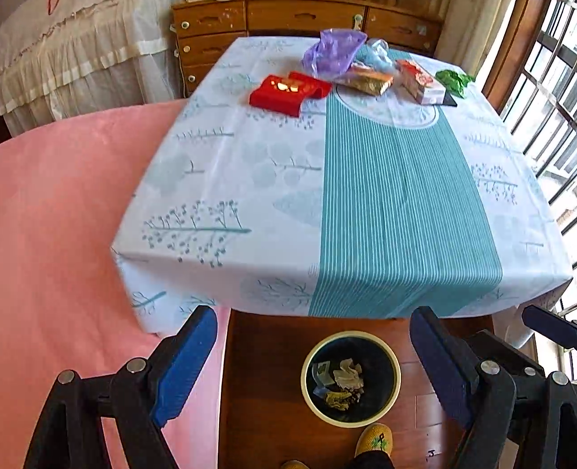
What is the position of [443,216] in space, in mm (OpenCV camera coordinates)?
(193, -23, 306)

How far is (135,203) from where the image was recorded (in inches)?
12.43

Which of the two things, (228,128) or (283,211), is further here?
(228,128)

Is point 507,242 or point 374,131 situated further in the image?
point 374,131

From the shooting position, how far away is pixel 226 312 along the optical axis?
1.697ft

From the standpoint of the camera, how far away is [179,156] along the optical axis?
358 millimetres

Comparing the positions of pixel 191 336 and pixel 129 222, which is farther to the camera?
pixel 129 222

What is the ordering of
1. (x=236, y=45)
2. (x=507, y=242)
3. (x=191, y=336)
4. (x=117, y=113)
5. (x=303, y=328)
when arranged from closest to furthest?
(x=191, y=336)
(x=507, y=242)
(x=236, y=45)
(x=117, y=113)
(x=303, y=328)

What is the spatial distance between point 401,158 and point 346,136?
0.086 metres

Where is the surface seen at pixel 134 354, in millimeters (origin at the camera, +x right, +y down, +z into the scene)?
(-236, 178, 342)

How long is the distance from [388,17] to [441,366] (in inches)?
49.70

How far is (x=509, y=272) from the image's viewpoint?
0.264 m

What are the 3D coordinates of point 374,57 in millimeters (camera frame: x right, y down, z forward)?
(174, -378, 477)

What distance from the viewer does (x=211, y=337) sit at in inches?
4.34

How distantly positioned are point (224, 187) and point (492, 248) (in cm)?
34.7

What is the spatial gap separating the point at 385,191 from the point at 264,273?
177 mm

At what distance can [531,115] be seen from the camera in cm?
66.4

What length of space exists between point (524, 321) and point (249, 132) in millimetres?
400

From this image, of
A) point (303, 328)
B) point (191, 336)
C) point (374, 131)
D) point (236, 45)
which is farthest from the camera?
point (303, 328)

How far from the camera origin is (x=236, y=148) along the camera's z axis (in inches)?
14.27

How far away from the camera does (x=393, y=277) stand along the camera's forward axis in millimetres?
269

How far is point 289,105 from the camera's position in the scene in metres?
0.387

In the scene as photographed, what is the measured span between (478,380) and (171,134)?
452 millimetres
